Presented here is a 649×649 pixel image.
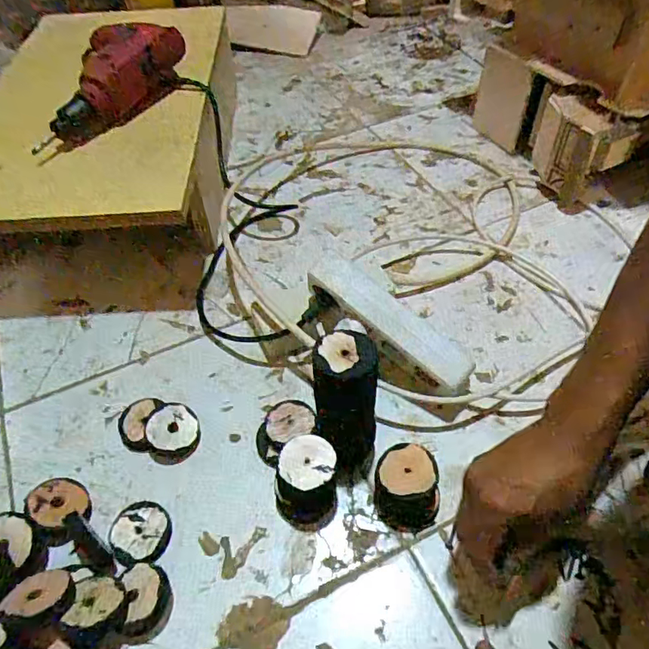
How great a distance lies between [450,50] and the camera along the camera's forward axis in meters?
1.010

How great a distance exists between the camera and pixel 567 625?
1.315 ft

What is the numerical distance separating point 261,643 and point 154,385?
0.269 metres

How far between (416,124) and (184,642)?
77.8cm

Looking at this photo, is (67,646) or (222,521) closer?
(67,646)

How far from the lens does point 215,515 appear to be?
46.7 cm

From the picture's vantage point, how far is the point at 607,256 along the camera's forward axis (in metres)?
0.646

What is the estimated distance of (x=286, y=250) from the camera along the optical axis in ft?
2.232

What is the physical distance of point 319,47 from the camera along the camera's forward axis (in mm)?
1017

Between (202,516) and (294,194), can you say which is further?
(294,194)

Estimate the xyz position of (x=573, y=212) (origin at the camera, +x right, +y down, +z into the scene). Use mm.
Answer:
(338, -152, 708)

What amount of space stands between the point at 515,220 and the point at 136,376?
1.681 ft

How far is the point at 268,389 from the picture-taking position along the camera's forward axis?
545 millimetres

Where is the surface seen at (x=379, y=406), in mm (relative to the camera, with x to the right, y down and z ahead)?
(56, 83, 530)

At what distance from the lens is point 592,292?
61.0 cm

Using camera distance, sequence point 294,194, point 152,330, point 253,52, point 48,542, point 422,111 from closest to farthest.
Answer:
1. point 48,542
2. point 152,330
3. point 294,194
4. point 422,111
5. point 253,52

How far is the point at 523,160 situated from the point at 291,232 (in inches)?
14.74

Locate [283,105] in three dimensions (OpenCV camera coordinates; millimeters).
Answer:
(-71, -376, 894)

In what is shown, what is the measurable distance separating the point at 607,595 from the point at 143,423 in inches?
16.74

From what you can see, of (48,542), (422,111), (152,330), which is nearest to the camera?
(48,542)

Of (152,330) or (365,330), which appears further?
(152,330)

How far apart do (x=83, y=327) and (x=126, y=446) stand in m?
0.177

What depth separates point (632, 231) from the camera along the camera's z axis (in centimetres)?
67.2
